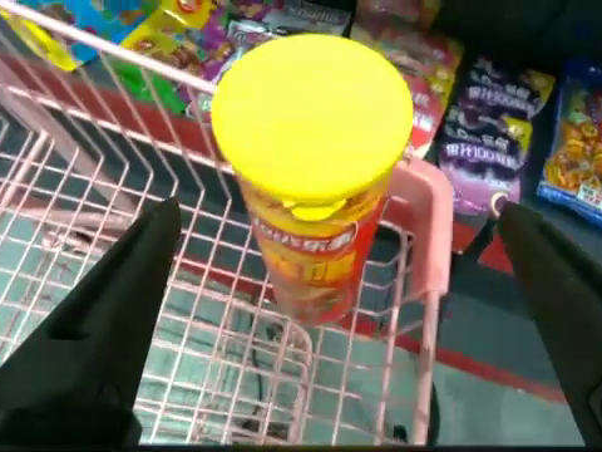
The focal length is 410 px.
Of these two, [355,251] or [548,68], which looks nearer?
[355,251]

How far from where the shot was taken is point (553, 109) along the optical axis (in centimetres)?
52.9

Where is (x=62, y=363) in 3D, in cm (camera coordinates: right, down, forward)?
(-4.4, 2.5, 7.4)

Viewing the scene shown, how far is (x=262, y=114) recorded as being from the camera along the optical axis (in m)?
0.138

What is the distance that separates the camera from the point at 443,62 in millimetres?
548

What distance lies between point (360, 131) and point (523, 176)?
0.447 meters

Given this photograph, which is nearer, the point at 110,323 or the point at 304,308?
the point at 110,323

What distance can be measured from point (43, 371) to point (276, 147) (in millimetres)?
89

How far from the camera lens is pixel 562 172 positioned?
48.1 centimetres

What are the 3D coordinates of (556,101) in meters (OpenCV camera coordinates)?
(0.339, -0.166, 0.532)

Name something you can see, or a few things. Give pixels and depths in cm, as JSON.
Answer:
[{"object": "red chip can", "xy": [312, 126], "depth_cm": 13.7}]

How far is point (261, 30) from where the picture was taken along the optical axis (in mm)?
503

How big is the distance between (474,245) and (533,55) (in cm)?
30.3

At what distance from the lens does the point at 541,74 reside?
553mm

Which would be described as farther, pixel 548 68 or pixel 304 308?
pixel 548 68

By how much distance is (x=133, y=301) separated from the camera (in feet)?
0.307

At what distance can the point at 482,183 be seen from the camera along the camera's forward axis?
47.8 centimetres

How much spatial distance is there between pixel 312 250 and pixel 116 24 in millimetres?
481
